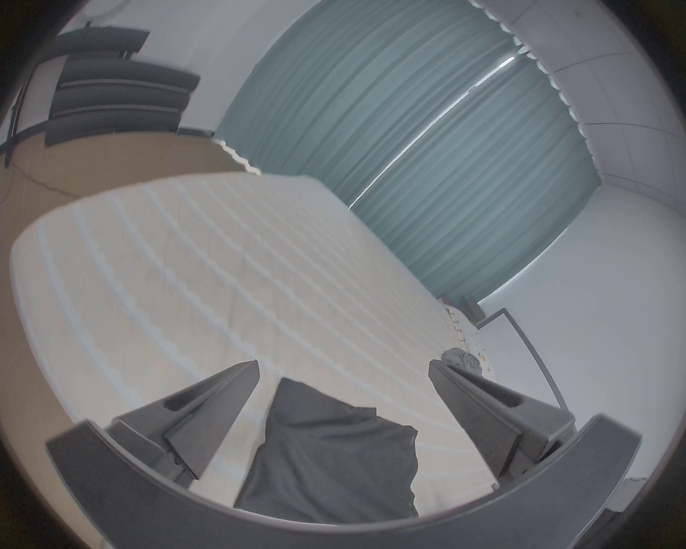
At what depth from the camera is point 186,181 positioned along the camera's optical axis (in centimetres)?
34.7

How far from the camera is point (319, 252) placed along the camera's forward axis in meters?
0.60

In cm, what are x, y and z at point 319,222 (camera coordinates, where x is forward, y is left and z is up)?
(76.8, 9.5, 22.2)

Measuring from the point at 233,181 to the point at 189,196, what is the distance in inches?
8.01

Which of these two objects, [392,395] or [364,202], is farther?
[364,202]

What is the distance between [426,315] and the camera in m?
0.99

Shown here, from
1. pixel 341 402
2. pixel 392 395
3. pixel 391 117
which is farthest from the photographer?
pixel 391 117

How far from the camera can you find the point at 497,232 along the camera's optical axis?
1.38m

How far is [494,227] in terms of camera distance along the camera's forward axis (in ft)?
4.48

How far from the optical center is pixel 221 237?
13.43 inches

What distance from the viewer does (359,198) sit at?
153.4 centimetres

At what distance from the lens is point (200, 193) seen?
36.4cm

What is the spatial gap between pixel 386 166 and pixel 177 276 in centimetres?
157.1

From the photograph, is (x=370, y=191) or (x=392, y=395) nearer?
(x=392, y=395)

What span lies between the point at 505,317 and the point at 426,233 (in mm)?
1080

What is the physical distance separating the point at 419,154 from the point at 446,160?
226mm

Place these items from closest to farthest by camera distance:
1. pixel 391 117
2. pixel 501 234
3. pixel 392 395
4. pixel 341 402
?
pixel 341 402
pixel 392 395
pixel 391 117
pixel 501 234

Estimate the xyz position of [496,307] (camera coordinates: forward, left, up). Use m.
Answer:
(1.507, -1.551, -0.333)

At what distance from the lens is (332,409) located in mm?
257

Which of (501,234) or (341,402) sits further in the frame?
(501,234)

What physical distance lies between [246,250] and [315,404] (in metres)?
0.33

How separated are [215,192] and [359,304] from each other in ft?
1.72

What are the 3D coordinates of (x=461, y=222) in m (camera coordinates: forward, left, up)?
(1.427, -1.059, 0.458)
